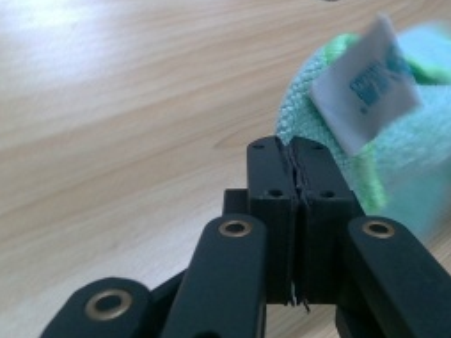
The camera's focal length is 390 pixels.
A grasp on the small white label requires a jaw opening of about 2.7 centimeters.
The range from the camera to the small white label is 10.7 centimeters.
